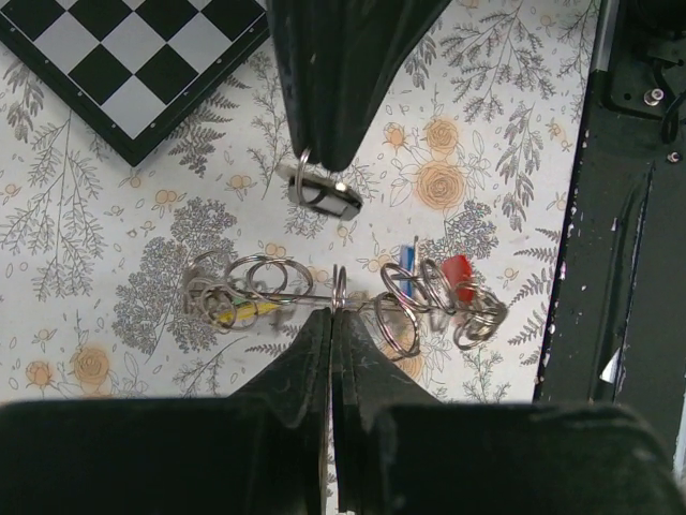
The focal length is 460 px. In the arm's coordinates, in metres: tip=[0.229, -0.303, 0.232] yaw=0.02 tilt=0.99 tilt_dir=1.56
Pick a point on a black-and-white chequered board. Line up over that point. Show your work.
Black-and-white chequered board: at (133, 58)
Where the gripper would land: (328, 317)
Error right in the image ~ -0.151 m
Error up in the image ~ 0.196 m
Image right, in the arm's axes = (cos(yaw), sin(yaw)) = (cos(0.02), sin(0.02)) = (1.000, 0.020)
Image up, in the arm's axes = (-sin(yaw), cos(yaw)) = (-0.020, 1.000)
Move = error right * image right + error up * image up = -0.151 * (1.000, 0.020) + 0.196 * (-0.020, 1.000) = (-0.155, 0.193) m
Target = tip + move = (0.229, -0.303) + (-0.155, 0.193) = (0.074, -0.110) m
Length of the move = sqrt((-0.155)**2 + 0.193**2) = 0.248 m
Lined up before moving (within 0.02 m)? 0.248 >= 0.02, so no
